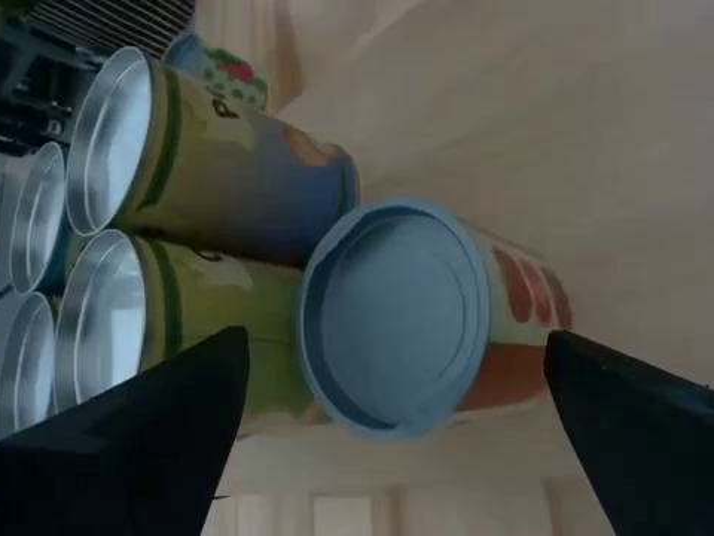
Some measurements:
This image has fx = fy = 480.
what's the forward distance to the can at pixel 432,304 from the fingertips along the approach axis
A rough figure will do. Estimated 2cm.
